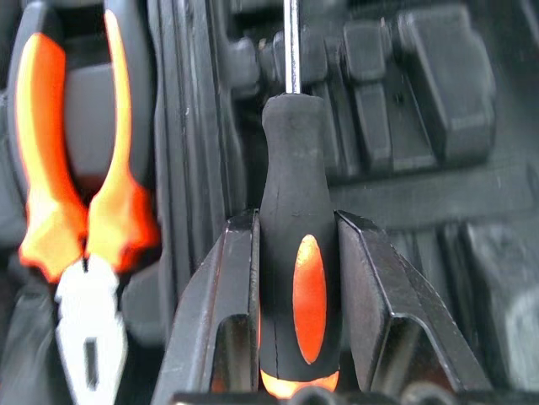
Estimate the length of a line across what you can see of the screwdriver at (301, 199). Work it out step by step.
Actual span ≈ 1.7 cm
Edges: (263, 199), (329, 199)
Apparent span = 329 − 263 = 66 px
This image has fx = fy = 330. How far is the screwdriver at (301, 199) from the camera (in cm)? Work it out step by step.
Distance = focal length × actual span / apparent span = 330 × 1.7 / 66 = 8.5 cm
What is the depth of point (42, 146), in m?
0.112
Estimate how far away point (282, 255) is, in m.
0.080
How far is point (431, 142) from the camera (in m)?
0.106
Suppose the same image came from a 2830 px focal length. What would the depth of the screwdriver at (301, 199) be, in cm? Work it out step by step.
Distance = focal length × actual span / apparent span = 2830 × 1.7 / 66 = 72.9 cm
